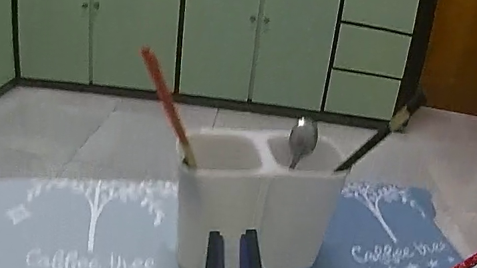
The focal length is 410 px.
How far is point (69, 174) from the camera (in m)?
1.40
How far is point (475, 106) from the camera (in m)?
2.47
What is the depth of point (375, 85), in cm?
192.0
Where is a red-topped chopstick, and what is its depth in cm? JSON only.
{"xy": [162, 94], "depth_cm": 28.4}
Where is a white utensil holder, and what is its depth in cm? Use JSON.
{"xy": [243, 184], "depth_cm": 32.9}
